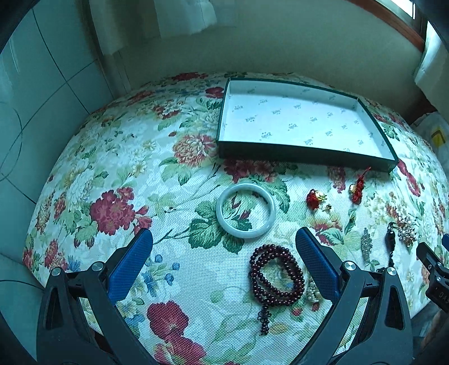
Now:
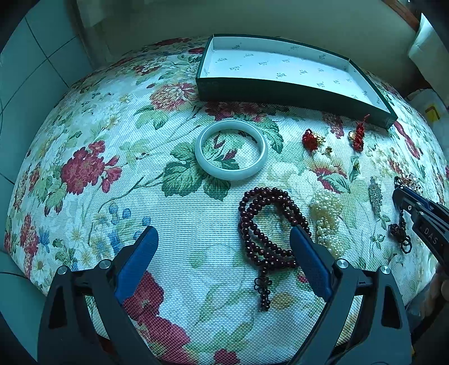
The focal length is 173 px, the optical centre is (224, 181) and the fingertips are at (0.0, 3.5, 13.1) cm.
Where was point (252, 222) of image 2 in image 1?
[260, 272]
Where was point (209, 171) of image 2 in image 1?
[227, 229]
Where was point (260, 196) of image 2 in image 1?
[267, 252]
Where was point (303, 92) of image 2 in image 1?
[311, 152]
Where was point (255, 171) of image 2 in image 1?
[265, 230]
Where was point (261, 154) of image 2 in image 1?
[270, 215]
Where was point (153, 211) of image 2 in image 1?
[181, 259]
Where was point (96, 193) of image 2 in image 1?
[128, 237]
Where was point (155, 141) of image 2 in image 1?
[180, 197]
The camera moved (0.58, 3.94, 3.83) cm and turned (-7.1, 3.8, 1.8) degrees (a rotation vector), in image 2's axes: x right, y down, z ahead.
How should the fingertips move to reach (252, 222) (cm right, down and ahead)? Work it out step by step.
In image 1: (260, 272)
Lens distortion: too large to triangulate
Depth by eye ≈ 13.1 cm
Right of the camera = (x - centre x) · depth / focal length = (252 - 224) · 13.1 / 173 = 2.1 cm
Down from the camera = (y - centre y) · depth / focal length = (222 - 181) · 13.1 / 173 = 3.1 cm
Offset = (right, down, depth) - fingertips = (2.1, 3.1, 13.1) - (0.0, 3.5, 13.1) = (2.1, -0.4, 0.0) cm
Between the fingers? maybe
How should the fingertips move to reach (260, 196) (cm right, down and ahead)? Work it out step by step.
In image 1: (267, 252)
Lens distortion: too large to triangulate
Depth by eye ≈ 14.0 cm
Right of the camera = (x - centre x) · depth / focal length = (260 - 224) · 14.0 / 173 = 2.9 cm
Down from the camera = (y - centre y) · depth / focal length = (196 - 181) · 14.0 / 173 = 1.2 cm
Offset = (right, down, depth) - fingertips = (2.9, 1.2, 14.0) - (0.0, 3.5, 13.1) = (2.9, -2.3, 0.9) cm
Between the fingers? no
